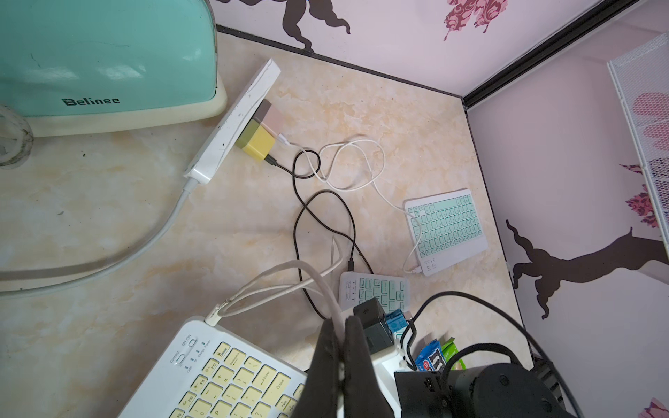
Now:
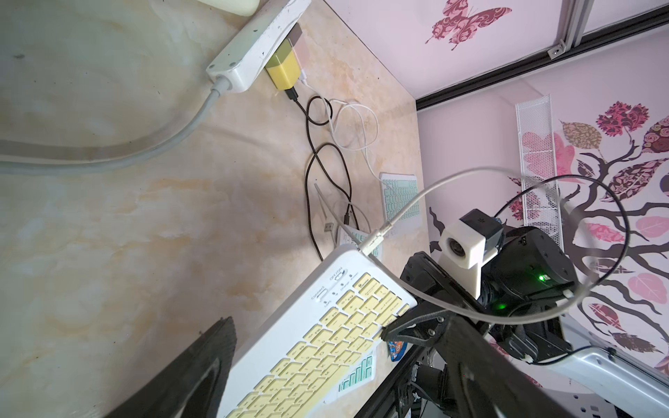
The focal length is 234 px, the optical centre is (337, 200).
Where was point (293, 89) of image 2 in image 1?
[269, 156]
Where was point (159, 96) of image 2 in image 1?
[149, 206]
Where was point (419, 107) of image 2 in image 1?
[470, 103]
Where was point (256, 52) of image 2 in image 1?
[215, 147]
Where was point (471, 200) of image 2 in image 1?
[564, 204]
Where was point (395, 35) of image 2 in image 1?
[404, 47]
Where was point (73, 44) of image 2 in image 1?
[91, 193]
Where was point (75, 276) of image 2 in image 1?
[90, 351]
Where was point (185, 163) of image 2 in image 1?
[171, 251]
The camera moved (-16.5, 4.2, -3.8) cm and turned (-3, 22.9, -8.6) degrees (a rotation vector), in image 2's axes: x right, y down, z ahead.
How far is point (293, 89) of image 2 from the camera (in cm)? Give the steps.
Same point in image 1: (269, 156)
Lens distortion: small, but non-square pixels can throw off triangulation
Depth by eye ~ 33.4 cm
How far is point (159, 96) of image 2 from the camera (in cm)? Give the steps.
Same point in image 1: (149, 206)
Lens distortion: small
With the camera's turn undone = (149, 206) rotated by (3, -22.9, 8.6) degrees = (-95, 137)
Disparity in x = -95 - 159 = -254 px
Pixels from centre = -95 - 337 = -432 px
Depth = (focal length * move right - pixels from centre * move ahead) / disparity = (234 * (-16.5) - (-432) * (-3.8)) / (-254) = (-3861 - 1641.6) / (-254) = -5502.6 / (-254) = 21.7 cm
